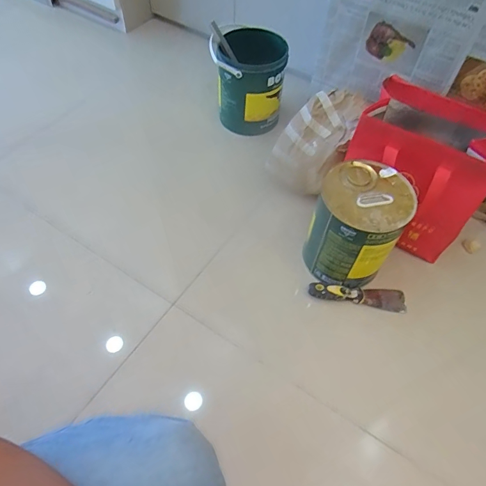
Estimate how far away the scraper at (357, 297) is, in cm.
78.9
